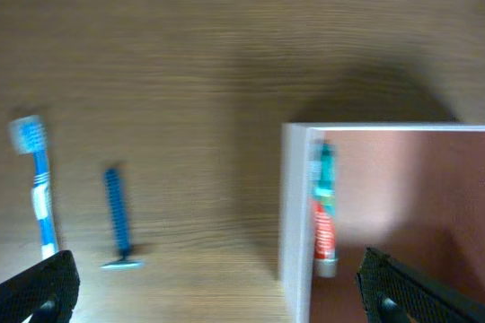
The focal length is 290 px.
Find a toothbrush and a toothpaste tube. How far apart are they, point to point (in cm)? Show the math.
Toothbrush: pixel (27, 126), depth ≈ 30.9 cm
Toothpaste tube: pixel (322, 180), depth ≈ 30.9 cm
Offset across the image ≈ 32.0 cm
Depth offset = 30.9 - 30.9 = 0.0 cm
Total distance = √(offset across the image² + depth offset²) = √(32.0² + 0.0²) = 32.0 cm
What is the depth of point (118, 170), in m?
0.320
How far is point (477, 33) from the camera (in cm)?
29.6
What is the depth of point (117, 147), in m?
0.316
